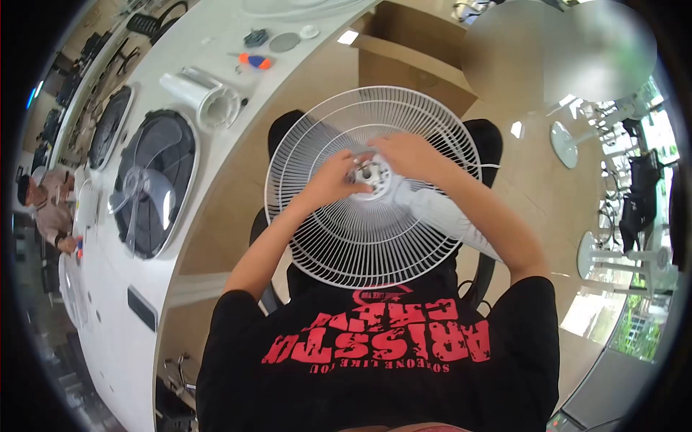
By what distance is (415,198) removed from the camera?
1.421ft

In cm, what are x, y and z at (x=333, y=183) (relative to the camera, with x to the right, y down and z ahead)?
(-3.0, -5.5, 39.3)

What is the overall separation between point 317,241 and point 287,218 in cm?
9.9

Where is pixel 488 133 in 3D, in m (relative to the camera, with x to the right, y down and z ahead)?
(0.343, -0.200, 0.438)

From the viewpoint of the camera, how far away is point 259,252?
1.084 ft

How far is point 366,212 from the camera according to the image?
0.432 m

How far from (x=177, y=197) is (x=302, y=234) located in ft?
0.958

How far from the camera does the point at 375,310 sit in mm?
295

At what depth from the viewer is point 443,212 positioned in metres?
0.384

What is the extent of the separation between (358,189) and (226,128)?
32.2 centimetres

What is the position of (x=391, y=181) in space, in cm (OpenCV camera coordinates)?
(8.5, -6.8, 43.8)

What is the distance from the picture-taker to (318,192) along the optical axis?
388 millimetres

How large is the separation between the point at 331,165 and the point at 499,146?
1.387ft

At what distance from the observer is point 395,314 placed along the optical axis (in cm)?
28.9

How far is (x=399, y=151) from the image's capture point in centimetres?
36.1

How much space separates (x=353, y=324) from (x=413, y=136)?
32.7 centimetres

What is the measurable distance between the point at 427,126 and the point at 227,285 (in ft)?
1.694

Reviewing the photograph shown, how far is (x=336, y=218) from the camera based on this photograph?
1.475 ft
